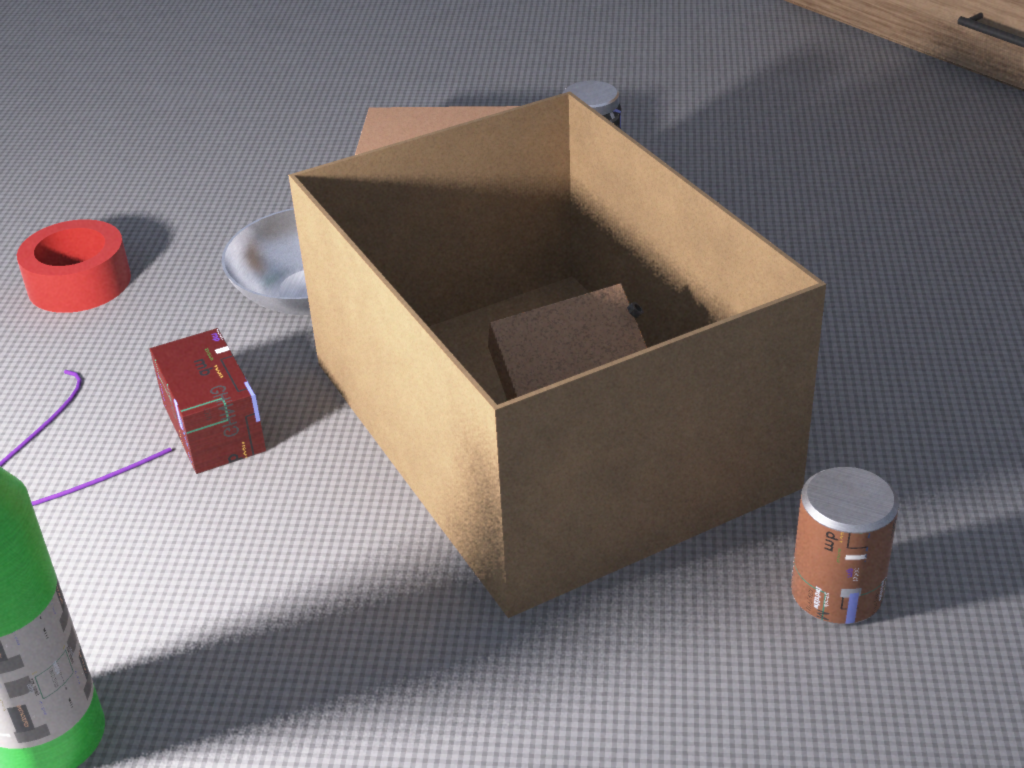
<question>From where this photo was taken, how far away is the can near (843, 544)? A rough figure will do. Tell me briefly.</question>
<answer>4 feet.</answer>
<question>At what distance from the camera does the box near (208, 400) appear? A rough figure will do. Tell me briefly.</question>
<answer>Roughly 4 feet from the viewpoint.</answer>
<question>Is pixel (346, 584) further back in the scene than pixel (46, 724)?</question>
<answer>yes</answer>
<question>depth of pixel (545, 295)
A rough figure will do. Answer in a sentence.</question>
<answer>It's 5 feet away.</answer>
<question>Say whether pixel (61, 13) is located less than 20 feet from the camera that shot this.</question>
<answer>yes</answer>
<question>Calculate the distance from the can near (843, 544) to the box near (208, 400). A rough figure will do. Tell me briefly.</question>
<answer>Estimated: 2 feet.</answer>
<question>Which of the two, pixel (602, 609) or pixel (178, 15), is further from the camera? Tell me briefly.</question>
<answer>Probably pixel (178, 15).</answer>
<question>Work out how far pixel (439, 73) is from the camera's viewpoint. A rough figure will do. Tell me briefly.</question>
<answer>About 6 feet.</answer>
